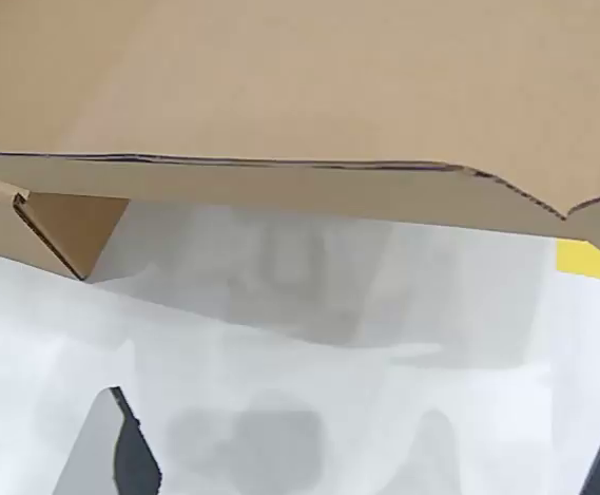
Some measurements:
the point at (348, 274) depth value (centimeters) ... 27.8
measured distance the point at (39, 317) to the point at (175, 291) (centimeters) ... 6.4
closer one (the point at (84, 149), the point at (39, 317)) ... point at (84, 149)
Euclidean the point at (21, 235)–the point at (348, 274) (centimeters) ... 15.0
